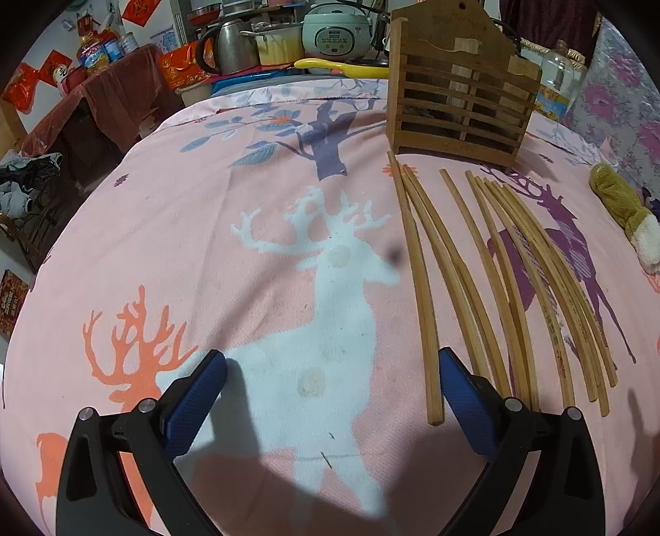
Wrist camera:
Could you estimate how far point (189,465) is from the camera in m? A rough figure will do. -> Around 0.08 m.
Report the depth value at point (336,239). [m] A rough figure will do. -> Around 0.15 m.
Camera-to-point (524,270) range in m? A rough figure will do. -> Around 0.14 m.
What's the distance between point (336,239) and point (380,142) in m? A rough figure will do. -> Around 0.14 m.
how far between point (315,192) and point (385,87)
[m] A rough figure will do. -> Around 0.34 m.
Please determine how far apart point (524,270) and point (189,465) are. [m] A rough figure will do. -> Around 0.23 m.
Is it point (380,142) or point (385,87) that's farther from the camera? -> Point (385,87).
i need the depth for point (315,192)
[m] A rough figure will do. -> Around 0.17 m.
